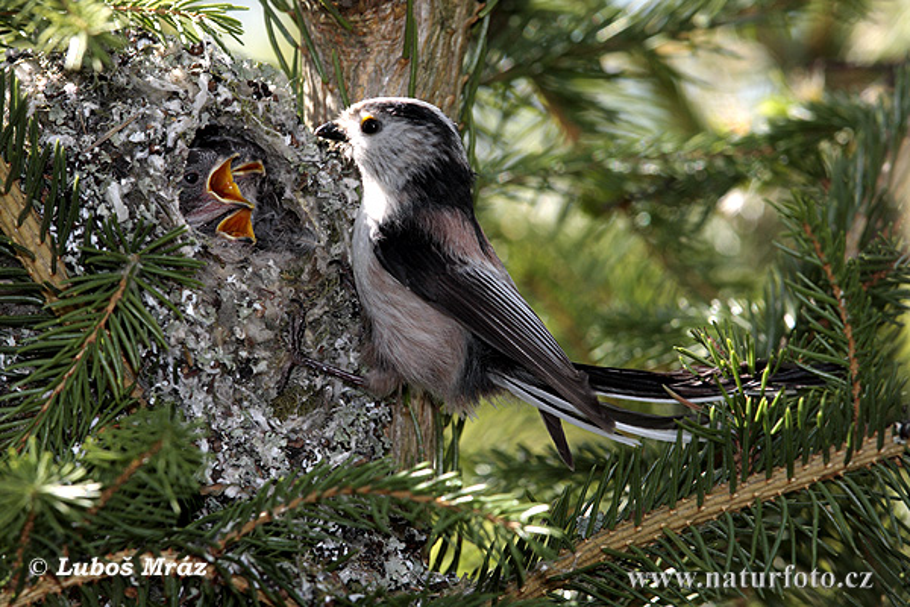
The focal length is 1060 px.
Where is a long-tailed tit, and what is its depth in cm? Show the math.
Location: (466, 289)
Endpoints: (320, 129), (616, 439)
Span in pixels = sqrt((616 - 320)**2 + (439 - 129)**2) = 429 px
True span ~ 6.9 cm
Distance from the camera = focal length * true span / span in pixels = 1060 * 6.9 / 429 = 17.0 cm
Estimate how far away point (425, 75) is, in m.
0.168
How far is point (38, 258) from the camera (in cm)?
12.7
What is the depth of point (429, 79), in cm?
16.8
